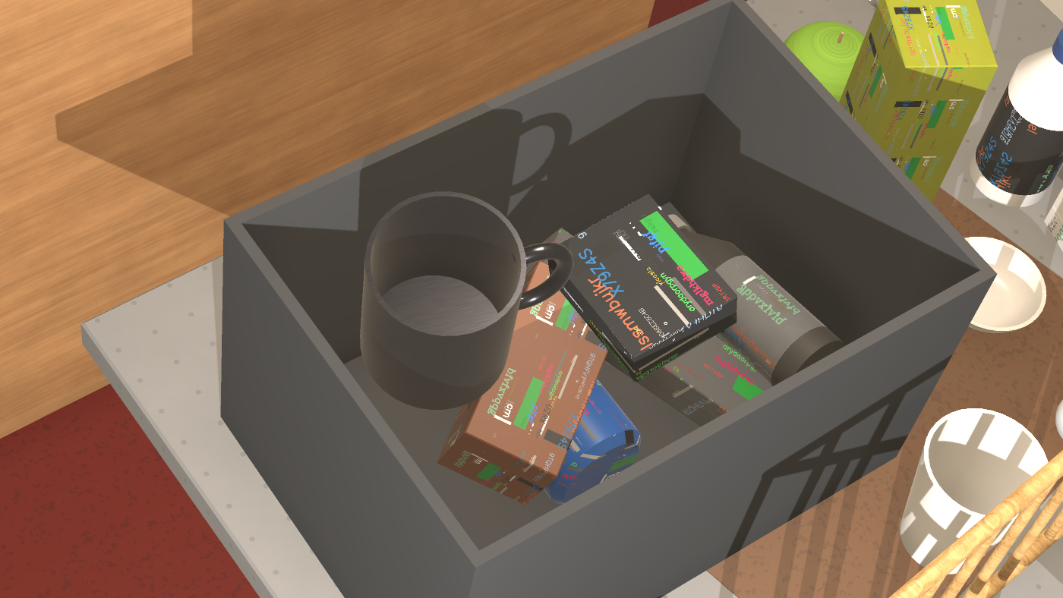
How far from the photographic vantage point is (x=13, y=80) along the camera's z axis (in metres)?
1.63

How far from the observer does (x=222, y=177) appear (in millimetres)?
1922

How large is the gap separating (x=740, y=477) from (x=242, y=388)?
317 mm

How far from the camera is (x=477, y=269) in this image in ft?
4.07

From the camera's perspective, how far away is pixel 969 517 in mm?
1285

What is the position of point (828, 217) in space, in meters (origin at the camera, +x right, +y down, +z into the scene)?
(0.194, -0.053, 1.347)

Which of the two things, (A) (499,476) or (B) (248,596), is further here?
(B) (248,596)

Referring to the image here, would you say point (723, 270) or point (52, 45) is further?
point (52, 45)

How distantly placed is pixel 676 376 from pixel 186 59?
615 mm

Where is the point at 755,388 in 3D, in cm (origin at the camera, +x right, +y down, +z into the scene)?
(14.9, 5.9, 137.2)

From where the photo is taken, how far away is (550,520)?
1101 mm

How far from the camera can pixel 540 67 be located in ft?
7.01

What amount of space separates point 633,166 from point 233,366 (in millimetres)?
323

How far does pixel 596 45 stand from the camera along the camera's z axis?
217.6cm

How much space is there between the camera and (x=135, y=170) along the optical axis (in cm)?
182.6

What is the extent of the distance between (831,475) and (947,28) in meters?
0.32

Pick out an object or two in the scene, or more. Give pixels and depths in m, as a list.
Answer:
- mug (446, 288): 1.263 m

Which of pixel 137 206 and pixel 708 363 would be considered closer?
pixel 708 363
